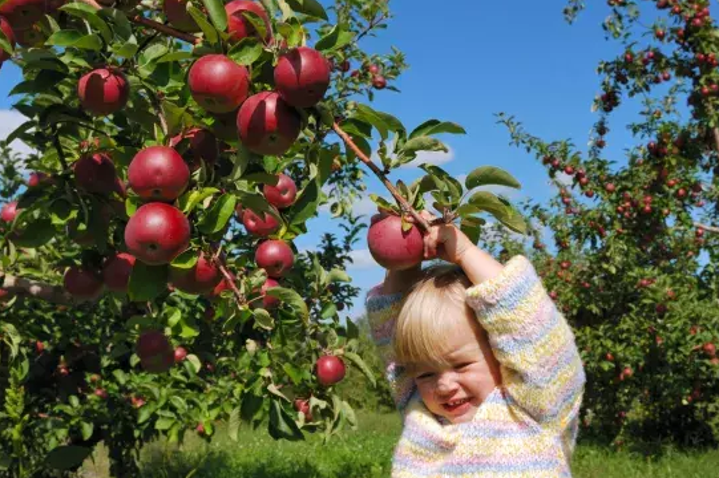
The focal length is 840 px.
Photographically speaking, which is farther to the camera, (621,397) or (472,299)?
(621,397)

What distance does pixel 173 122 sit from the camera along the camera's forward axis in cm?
145

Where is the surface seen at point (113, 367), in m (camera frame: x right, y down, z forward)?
(-1.35, 0.71, 4.70)

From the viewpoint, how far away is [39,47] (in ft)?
4.98

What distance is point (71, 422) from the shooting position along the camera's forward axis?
4319 millimetres

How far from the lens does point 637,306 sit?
7.18 metres

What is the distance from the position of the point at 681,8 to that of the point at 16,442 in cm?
657

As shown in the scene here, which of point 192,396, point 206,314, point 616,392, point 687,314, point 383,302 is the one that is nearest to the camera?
point 383,302

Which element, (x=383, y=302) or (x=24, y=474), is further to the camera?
(x=24, y=474)

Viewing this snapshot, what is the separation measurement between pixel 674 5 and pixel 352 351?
6275mm

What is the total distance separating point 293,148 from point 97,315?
353cm

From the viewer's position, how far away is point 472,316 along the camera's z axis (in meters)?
1.59

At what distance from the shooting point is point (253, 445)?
30.3 feet

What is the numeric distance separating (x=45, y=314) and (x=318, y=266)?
300cm

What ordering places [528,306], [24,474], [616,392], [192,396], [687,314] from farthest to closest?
[616,392] > [687,314] > [192,396] > [24,474] > [528,306]

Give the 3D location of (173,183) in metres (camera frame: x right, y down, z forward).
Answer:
(-0.30, -0.09, 1.36)

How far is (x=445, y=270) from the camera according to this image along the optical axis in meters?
1.70

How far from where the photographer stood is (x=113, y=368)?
469cm

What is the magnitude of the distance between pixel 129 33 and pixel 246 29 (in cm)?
21

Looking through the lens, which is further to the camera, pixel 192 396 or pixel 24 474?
pixel 192 396

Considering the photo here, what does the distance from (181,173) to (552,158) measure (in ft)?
21.6

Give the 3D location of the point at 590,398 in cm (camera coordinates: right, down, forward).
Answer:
(230, 160, 815)

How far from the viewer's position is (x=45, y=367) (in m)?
4.54
